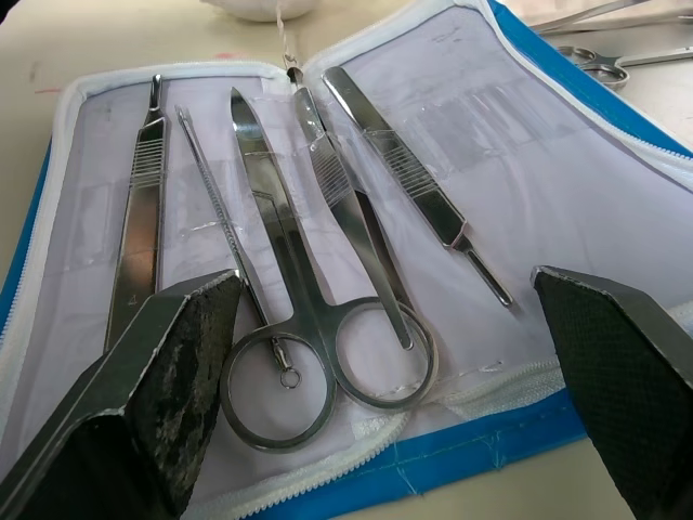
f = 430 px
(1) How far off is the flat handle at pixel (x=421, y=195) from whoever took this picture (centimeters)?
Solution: 11.8cm
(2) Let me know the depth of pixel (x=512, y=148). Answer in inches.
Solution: 4.8in
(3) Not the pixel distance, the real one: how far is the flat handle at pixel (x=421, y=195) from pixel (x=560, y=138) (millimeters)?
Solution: 44mm
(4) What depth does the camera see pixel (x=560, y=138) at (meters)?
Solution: 0.122m
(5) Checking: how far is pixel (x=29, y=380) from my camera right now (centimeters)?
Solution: 9.5cm
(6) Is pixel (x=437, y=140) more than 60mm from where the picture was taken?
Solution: yes
